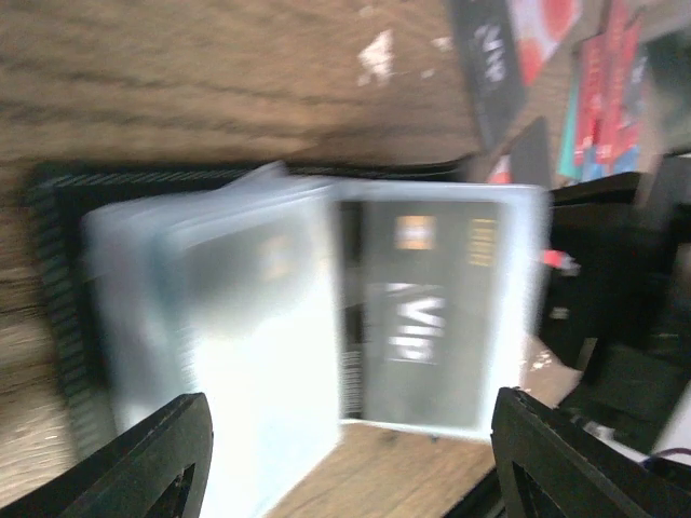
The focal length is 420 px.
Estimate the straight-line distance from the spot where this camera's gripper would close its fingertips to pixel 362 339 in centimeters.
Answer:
4.6

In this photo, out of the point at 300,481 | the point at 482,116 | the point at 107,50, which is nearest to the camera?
the point at 107,50

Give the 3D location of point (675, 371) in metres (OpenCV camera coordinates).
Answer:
(0.089, 0.030, 0.114)

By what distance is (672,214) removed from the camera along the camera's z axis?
133 millimetres

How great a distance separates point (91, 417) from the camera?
105 mm

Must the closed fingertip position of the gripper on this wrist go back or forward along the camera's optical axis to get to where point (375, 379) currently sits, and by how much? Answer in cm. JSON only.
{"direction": "forward", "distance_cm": 4.7}

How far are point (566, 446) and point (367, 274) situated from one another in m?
0.078

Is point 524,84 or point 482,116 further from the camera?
point 524,84

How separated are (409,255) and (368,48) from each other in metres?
0.077

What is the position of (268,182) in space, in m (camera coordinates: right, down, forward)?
(-0.024, -0.024, 0.125)

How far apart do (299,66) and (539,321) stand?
13.1 cm

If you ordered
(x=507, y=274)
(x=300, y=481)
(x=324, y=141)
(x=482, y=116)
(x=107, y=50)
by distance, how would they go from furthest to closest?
(x=482, y=116) > (x=300, y=481) > (x=324, y=141) > (x=507, y=274) > (x=107, y=50)

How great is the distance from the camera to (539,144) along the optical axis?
26.5 centimetres

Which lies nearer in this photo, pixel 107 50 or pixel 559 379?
pixel 107 50

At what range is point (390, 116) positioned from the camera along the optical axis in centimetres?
16.3

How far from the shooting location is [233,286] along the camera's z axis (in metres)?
0.103

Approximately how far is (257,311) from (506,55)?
192mm

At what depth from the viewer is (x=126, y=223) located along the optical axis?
9.5 cm

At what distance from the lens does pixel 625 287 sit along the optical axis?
0.439 feet

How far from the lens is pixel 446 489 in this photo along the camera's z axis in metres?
0.269

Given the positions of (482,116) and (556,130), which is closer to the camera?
(482,116)

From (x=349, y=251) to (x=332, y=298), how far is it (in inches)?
0.62

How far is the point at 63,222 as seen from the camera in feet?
0.306

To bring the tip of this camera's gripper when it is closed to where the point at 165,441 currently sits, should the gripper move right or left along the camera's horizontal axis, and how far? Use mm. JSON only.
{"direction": "left", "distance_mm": 33}

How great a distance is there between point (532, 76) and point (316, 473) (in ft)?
0.783

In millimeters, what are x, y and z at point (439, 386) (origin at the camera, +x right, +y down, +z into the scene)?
(29, 40, 135)

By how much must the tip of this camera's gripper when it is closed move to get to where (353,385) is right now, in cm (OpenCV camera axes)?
(0.1, 0.8, 5.0)
